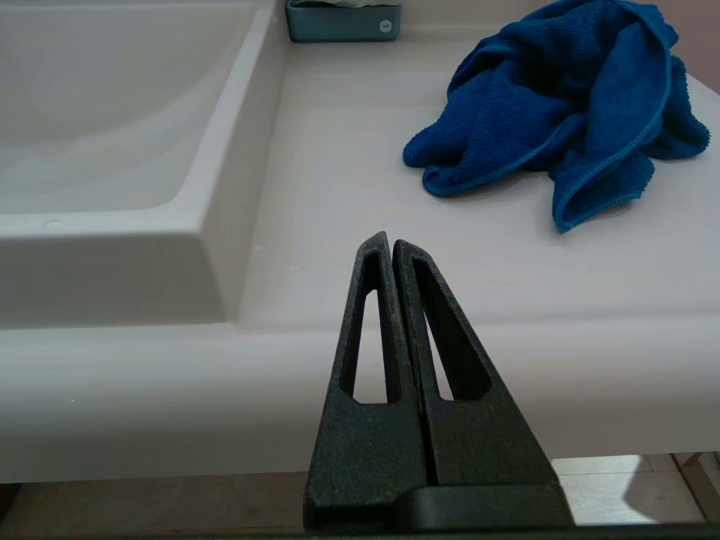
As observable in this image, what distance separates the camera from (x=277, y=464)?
0.217m

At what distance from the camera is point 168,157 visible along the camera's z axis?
0.406 meters

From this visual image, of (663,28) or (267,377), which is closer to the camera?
(267,377)

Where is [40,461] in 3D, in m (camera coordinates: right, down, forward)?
(-0.140, 0.084, 0.210)

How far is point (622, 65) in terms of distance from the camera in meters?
0.287

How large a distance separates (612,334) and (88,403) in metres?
0.225

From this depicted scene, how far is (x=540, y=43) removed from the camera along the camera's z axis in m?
0.315

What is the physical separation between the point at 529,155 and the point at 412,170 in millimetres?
75

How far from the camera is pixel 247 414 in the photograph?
0.202 meters

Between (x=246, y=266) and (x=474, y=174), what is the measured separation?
14.9cm

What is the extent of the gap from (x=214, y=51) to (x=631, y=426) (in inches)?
16.87

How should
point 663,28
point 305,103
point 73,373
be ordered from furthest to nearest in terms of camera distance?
point 305,103 > point 663,28 > point 73,373

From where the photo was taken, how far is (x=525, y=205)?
0.974 feet

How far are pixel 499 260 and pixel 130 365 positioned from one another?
0.615 ft

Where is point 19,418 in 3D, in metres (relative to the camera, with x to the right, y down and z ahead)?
(-0.141, 0.061, 0.198)

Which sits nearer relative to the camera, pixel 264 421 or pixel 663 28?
pixel 264 421

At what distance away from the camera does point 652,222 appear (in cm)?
27.9

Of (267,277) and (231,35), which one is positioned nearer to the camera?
(267,277)

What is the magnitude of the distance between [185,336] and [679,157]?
1.089ft

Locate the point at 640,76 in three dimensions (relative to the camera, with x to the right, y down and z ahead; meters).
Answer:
(0.164, -0.113, 0.280)

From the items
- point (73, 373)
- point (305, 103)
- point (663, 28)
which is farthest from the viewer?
point (305, 103)

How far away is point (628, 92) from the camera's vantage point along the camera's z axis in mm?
279

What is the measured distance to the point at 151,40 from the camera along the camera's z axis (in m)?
0.431
